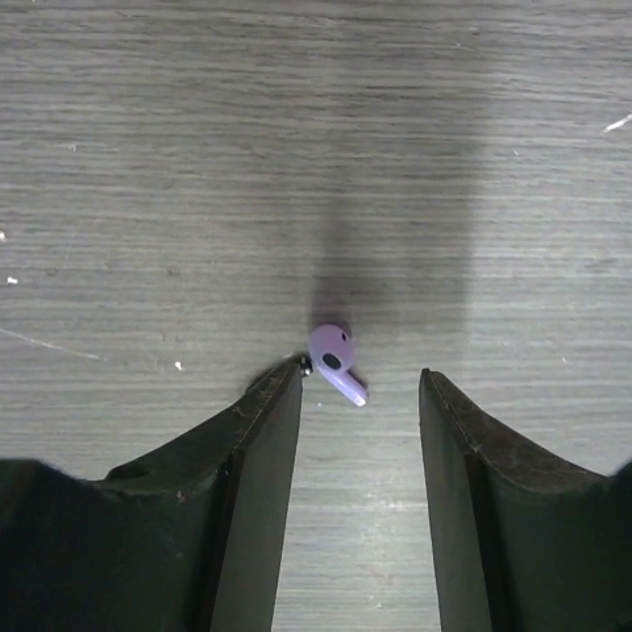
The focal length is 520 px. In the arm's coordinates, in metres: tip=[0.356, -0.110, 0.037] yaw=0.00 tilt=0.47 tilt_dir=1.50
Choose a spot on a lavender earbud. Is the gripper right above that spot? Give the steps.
Lavender earbud: at (331, 345)
Where the gripper would land: (356, 348)
Error right in the image ≈ -0.008 m
Error up in the image ≈ 0.002 m
Image right, in the arm's axes = (cos(yaw), sin(yaw)) = (cos(0.00), sin(0.00)) = (1.000, 0.000)
Image up, in the arm's axes = (-sin(yaw), cos(yaw)) = (0.000, 1.000)
Move = error right × image right + error up × image up = -0.008 × (1.000, 0.000) + 0.002 × (0.000, 1.000) = (-0.008, 0.002) m
Target = tip + move = (0.356, -0.110) + (-0.008, 0.002) = (0.348, -0.108) m
Distance to move = √((-0.008)² + 0.002²) = 0.008 m
Lined up (within 0.02 m)? 0.008 < 0.02, so yes
